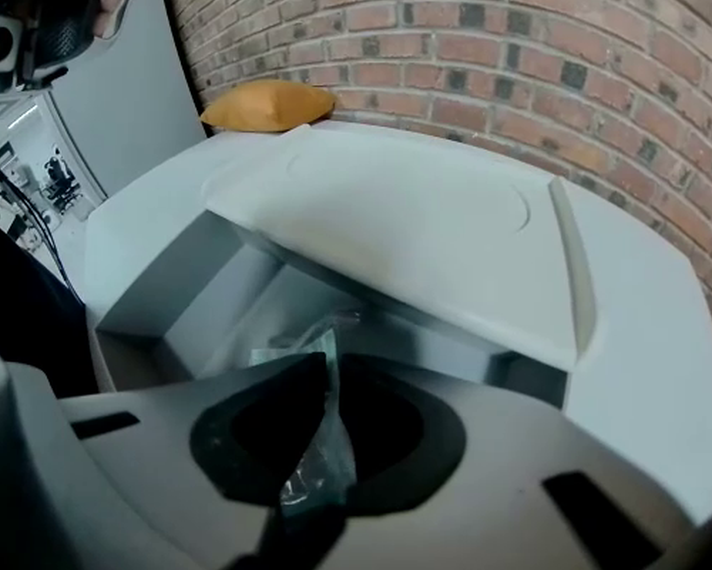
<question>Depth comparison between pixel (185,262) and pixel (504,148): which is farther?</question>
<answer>pixel (504,148)</answer>
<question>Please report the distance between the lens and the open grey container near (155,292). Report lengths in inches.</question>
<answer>4.9 inches</answer>
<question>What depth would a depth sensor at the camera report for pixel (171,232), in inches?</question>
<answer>5.0 inches</answer>
